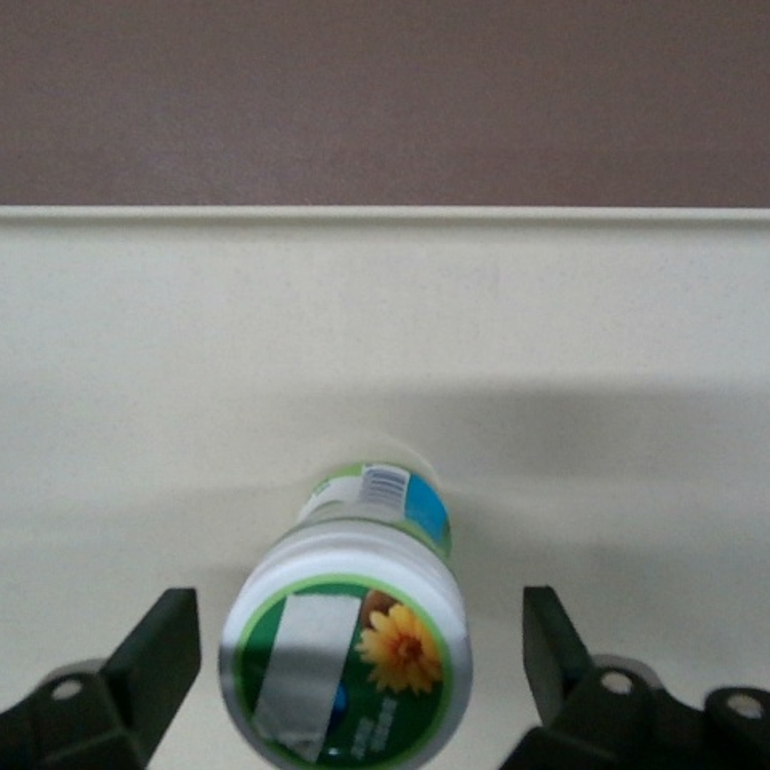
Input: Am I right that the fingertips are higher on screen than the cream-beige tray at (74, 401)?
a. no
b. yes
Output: a
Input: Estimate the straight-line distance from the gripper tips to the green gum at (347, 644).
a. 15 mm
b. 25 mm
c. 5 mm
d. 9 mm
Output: b
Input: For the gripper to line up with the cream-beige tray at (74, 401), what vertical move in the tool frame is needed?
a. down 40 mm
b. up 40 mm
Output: b
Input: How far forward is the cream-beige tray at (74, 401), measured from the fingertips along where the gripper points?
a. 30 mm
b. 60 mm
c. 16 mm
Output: b
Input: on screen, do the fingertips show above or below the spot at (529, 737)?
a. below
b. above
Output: b
